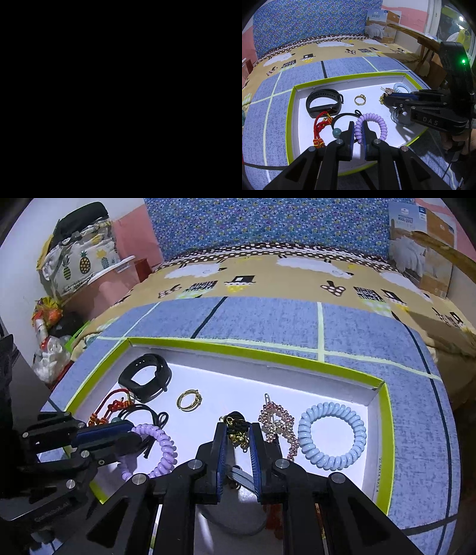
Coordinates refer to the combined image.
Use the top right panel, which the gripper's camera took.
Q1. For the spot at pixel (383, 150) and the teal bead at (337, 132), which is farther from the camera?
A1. teal bead at (337, 132)

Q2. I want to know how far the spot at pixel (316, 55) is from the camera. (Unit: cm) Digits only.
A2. 49.7

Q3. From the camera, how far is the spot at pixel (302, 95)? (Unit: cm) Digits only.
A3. 15.1

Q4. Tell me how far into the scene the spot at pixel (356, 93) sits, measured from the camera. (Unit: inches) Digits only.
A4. 7.3

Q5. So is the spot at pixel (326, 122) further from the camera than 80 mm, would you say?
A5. Yes

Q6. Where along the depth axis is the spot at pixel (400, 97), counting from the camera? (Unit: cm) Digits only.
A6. 14.1

